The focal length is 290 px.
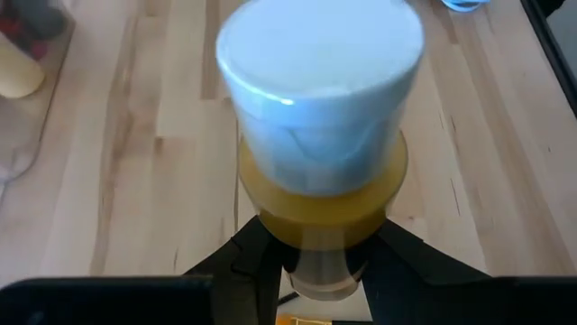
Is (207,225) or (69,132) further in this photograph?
(69,132)

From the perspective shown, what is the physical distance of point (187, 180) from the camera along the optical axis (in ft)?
0.942

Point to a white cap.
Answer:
(321, 81)

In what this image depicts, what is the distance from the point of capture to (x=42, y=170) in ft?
0.955

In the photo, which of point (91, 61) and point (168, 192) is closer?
point (168, 192)

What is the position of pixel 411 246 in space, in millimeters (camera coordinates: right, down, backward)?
(29, 20, -71)

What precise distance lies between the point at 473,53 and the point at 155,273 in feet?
1.367

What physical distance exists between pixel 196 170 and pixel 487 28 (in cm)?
38.6

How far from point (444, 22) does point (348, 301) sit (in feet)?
1.139

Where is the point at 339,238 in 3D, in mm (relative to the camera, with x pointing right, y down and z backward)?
(11, 17, -67)

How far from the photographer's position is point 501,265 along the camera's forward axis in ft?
0.845

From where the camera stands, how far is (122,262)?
25.9cm

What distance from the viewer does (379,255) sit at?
0.078 meters

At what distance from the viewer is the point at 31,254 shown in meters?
0.262

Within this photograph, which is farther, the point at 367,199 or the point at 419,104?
the point at 419,104

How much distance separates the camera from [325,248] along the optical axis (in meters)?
0.071

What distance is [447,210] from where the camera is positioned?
10.86 inches

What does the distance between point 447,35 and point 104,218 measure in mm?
431
